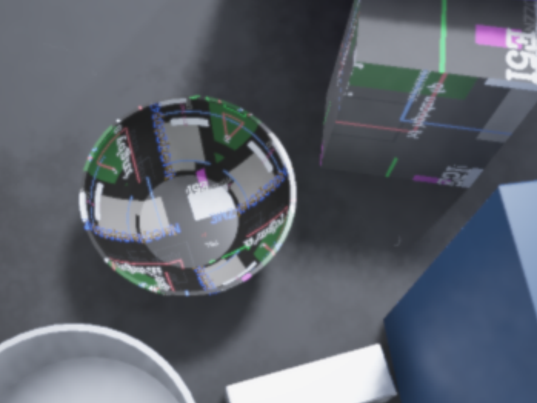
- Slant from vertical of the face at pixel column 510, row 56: 90 deg
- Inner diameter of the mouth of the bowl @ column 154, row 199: 8.6 cm
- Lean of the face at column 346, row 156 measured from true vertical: 0 deg
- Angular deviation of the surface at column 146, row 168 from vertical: 39 deg
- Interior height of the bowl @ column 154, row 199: 3.7 cm
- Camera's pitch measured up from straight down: 22 deg
